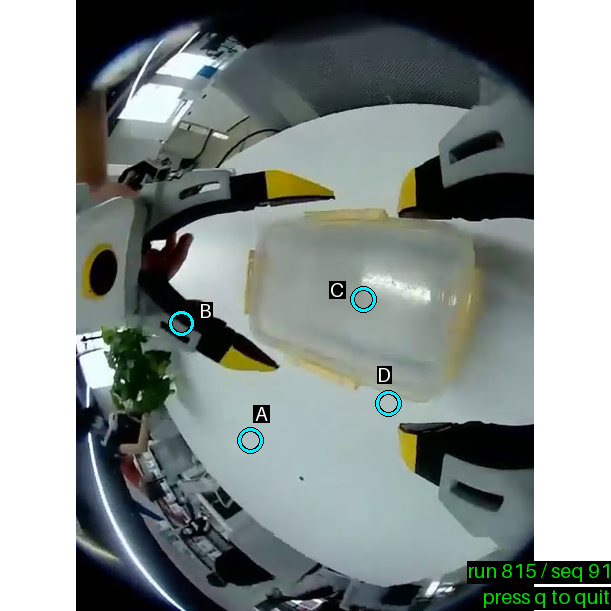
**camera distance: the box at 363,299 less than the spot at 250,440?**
Yes

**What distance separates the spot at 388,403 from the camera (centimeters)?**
18.3

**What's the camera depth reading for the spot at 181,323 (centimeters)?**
12.8

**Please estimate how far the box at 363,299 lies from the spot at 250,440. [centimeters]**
37.6

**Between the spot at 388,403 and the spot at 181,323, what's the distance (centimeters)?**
20.4

